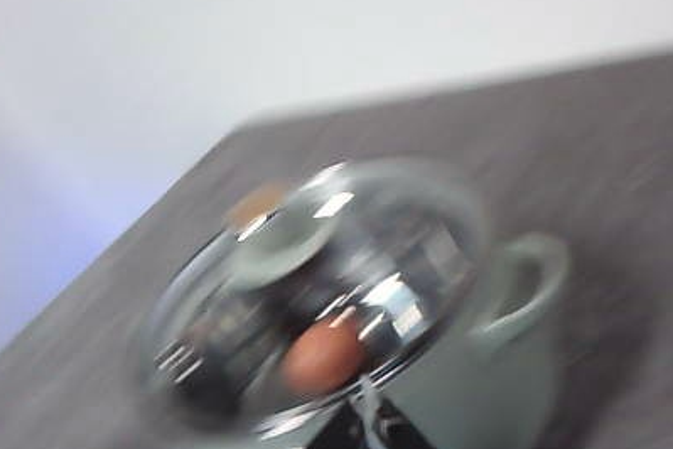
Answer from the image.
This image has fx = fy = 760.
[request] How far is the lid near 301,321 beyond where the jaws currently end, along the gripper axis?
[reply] 38 centimetres
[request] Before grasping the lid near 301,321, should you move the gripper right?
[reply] no
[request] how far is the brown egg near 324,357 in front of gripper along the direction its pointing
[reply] 32 centimetres
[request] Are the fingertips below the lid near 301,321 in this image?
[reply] yes
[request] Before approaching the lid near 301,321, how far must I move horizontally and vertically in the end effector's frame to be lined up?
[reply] left by 5 centimetres, down by 16 centimetres
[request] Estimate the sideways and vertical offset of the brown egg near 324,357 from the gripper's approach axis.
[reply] left by 3 centimetres, down by 15 centimetres
